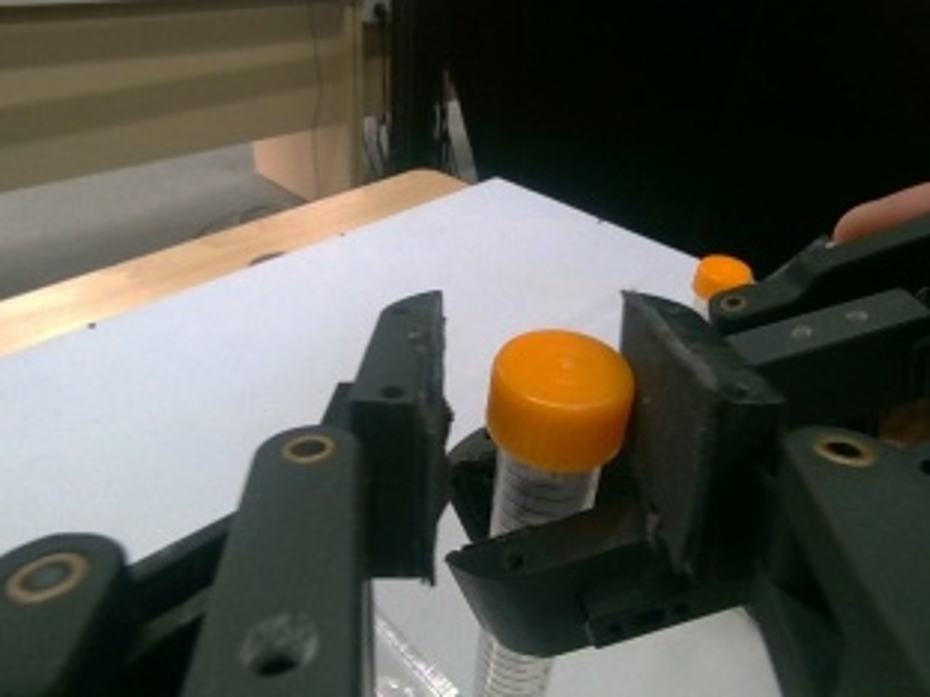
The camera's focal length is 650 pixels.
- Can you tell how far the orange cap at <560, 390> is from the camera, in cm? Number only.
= 9.3
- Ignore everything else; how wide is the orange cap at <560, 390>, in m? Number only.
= 0.020
